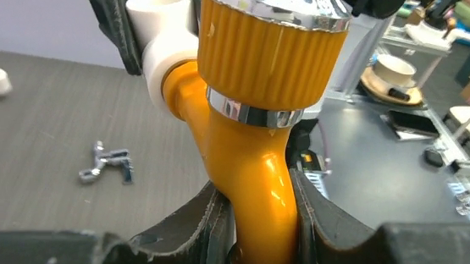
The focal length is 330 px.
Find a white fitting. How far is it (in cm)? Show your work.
Position in the image: (3, 83)
Endpoints: (4, 71), (4, 95)
Span in pixels = 95 - 71 = 24 px
Real span ≈ 4.4 cm
Depth = focal length × real span / span in pixels = 330 × 4.4 / 24 = 60.5 cm
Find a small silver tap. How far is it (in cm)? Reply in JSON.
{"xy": [114, 157], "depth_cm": 56.3}
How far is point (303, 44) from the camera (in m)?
0.08
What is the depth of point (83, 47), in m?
0.76
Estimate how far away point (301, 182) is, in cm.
12.3
